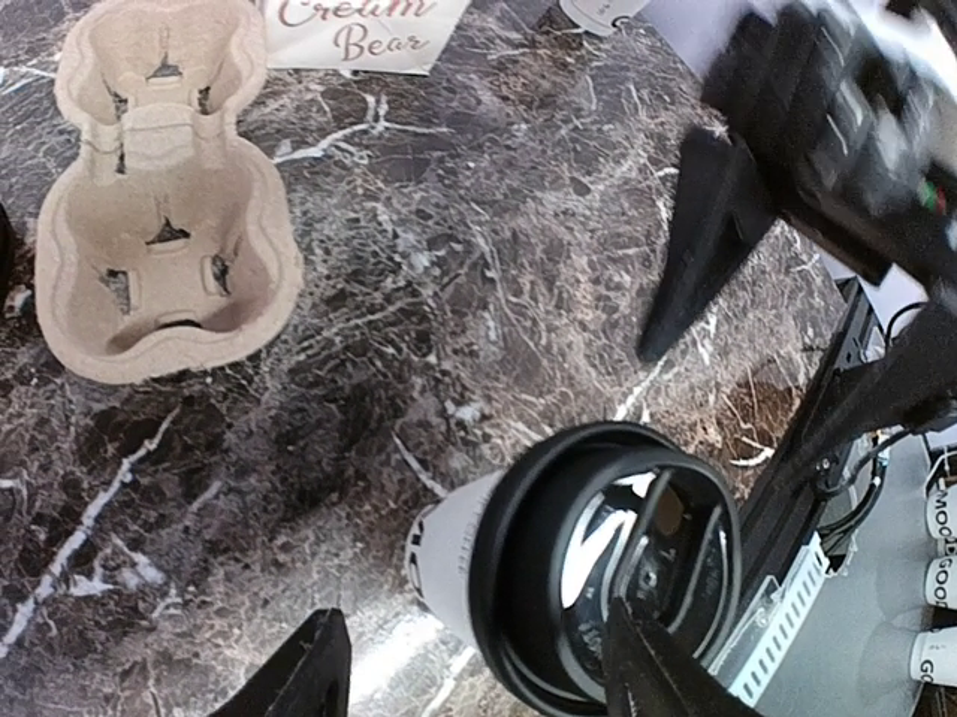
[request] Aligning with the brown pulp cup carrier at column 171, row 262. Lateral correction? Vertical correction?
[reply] left 0.137 m, up 0.045 m
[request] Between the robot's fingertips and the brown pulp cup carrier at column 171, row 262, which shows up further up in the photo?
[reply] the brown pulp cup carrier at column 171, row 262
